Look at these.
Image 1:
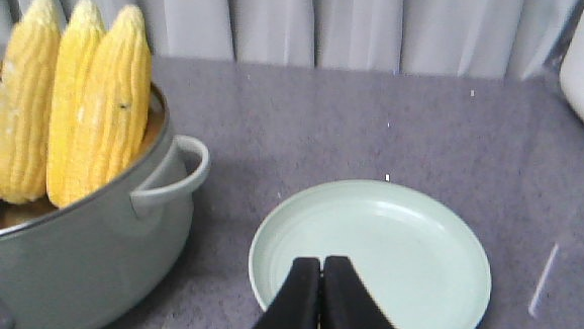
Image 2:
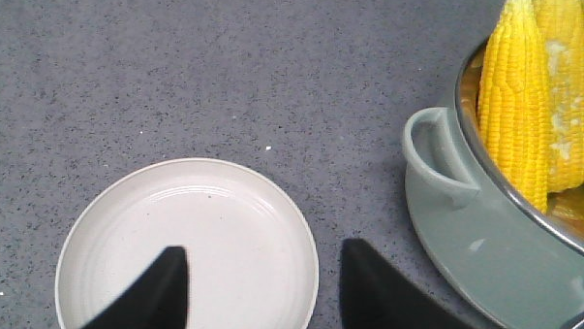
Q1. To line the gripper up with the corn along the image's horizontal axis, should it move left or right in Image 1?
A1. Left.

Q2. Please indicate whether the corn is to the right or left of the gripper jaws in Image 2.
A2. Right.

